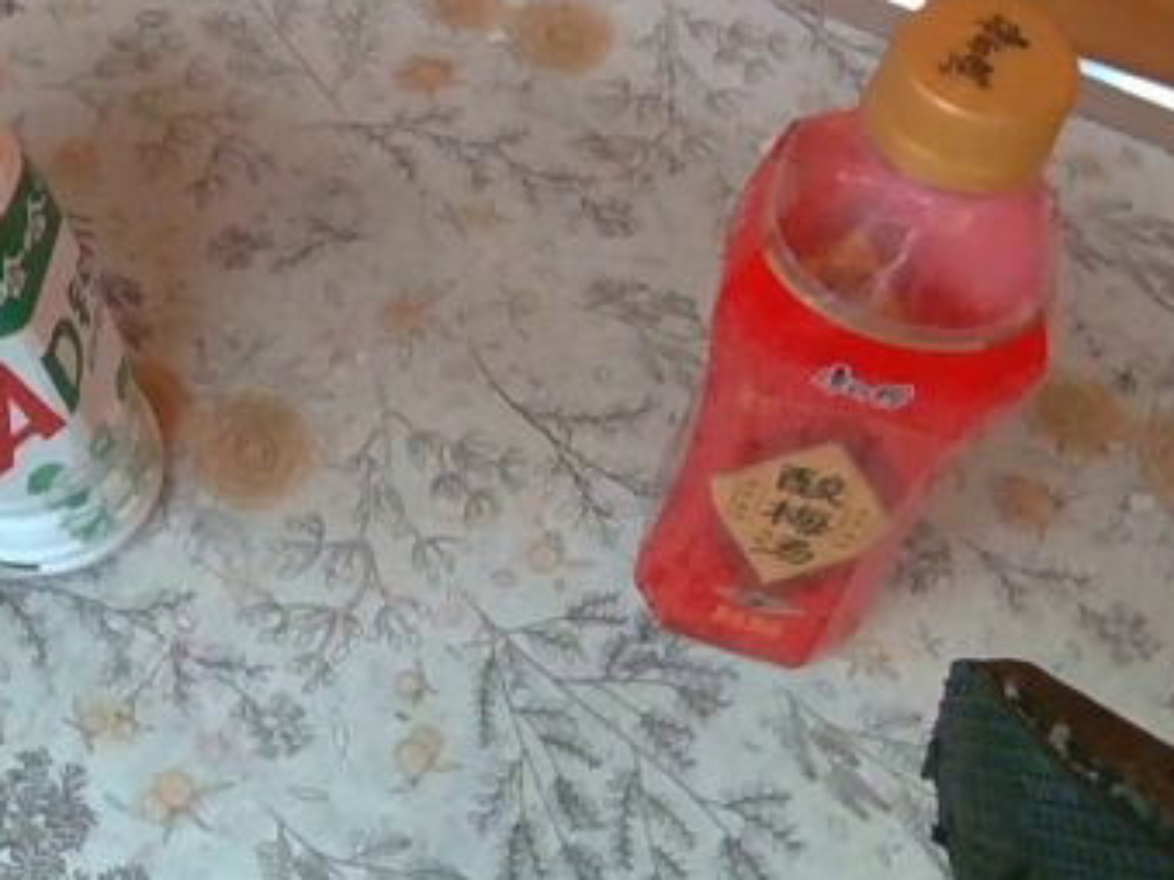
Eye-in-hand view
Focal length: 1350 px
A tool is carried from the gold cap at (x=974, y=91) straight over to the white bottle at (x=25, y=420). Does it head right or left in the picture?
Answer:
Left
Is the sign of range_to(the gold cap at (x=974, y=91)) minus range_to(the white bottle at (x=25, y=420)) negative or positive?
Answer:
Negative
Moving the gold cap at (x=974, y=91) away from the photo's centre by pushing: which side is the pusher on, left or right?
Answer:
Left
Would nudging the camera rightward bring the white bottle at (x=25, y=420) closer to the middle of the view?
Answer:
No
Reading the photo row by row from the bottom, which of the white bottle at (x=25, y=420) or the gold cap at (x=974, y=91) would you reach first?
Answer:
The white bottle
